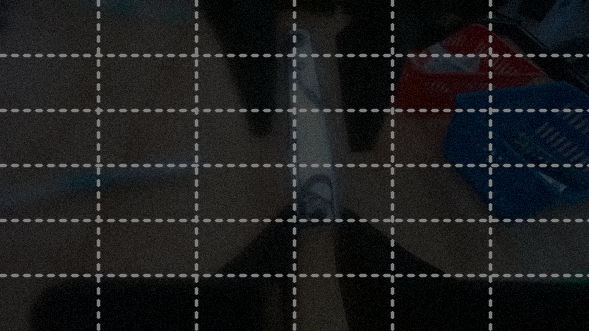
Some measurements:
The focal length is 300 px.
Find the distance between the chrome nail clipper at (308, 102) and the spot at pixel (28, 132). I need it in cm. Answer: About 24.6 centimeters
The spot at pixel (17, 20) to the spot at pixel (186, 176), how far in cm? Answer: About 30.4 centimeters
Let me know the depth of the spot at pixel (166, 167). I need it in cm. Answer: About 22.3 centimeters
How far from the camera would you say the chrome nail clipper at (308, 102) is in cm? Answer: About 11.7 centimeters
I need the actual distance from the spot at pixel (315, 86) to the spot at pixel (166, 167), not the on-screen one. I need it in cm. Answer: About 15.0 centimeters
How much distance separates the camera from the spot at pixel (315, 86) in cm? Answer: About 11.9 centimeters
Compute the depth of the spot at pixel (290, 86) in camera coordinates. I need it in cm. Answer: About 12.0 centimeters
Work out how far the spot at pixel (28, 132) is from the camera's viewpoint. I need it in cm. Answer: About 23.5 centimeters
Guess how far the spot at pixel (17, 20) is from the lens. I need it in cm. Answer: About 33.5 centimeters
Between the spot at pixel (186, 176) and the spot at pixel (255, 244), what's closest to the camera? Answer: The spot at pixel (255, 244)
